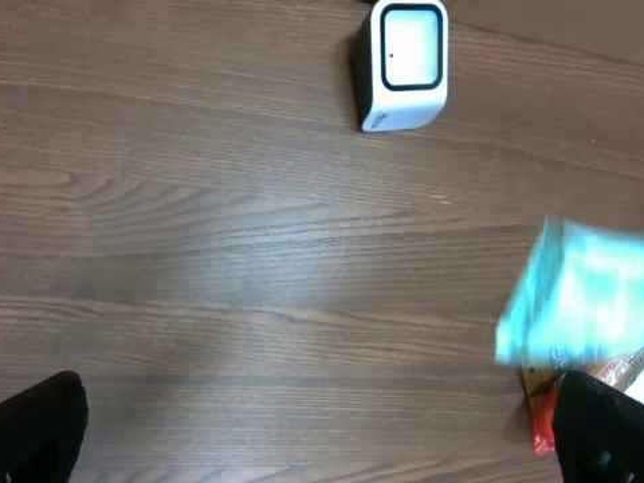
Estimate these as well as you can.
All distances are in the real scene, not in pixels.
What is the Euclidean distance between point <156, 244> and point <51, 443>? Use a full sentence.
Measured in 3D, the distance from point <156, 244> to point <51, 443> is 377 millimeters.
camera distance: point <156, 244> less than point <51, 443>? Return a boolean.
false
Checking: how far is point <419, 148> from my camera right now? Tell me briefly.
Point <419, 148> sits 532 millimeters from the camera.
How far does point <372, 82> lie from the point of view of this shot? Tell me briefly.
The scene depth at point <372, 82> is 457 millimeters.
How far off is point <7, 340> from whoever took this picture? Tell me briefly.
The camera is separated from point <7, 340> by 397 millimeters.
